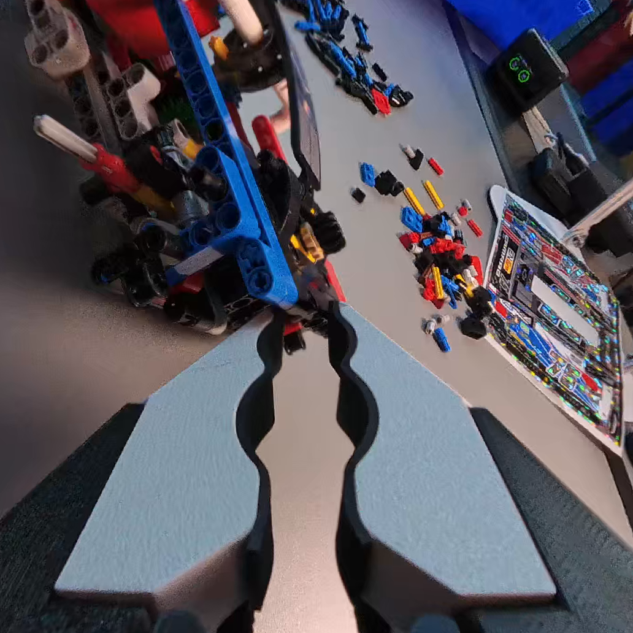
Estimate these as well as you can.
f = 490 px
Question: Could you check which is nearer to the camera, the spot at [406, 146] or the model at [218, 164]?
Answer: model at [218, 164]

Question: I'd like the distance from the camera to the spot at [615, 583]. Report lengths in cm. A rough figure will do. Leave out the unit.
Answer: 6

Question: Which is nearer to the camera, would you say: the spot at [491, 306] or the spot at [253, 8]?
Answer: spot at [253, 8]

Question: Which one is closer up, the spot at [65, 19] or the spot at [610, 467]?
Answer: spot at [65, 19]

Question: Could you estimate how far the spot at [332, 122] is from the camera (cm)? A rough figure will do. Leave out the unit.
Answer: 34

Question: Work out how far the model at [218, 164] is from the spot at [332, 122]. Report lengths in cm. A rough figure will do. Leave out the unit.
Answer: 24

